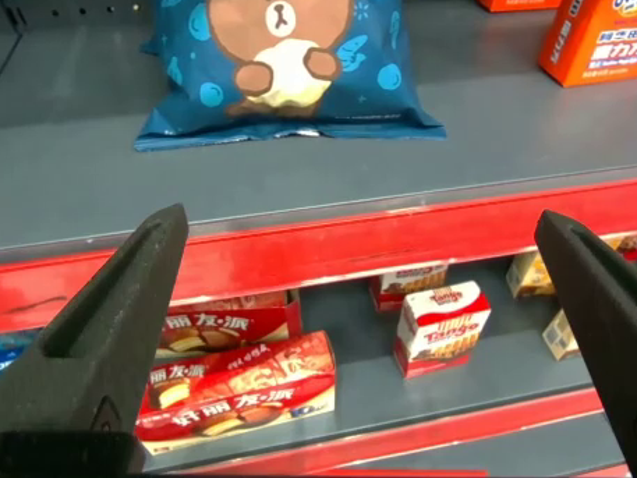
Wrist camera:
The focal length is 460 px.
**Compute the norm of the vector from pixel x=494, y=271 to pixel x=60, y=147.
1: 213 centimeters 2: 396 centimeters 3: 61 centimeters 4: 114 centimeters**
3

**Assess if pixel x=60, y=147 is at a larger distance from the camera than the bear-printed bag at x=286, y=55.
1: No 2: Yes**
2

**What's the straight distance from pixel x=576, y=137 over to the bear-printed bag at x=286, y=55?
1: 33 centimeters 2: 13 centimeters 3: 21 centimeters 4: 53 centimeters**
3

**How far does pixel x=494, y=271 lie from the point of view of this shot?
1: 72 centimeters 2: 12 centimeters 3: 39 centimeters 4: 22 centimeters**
1

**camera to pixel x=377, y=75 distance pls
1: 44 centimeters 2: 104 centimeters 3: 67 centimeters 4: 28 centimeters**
4

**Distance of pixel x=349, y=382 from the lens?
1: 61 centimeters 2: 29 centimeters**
1

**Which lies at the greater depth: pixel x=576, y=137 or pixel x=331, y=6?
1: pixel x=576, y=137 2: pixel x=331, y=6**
1

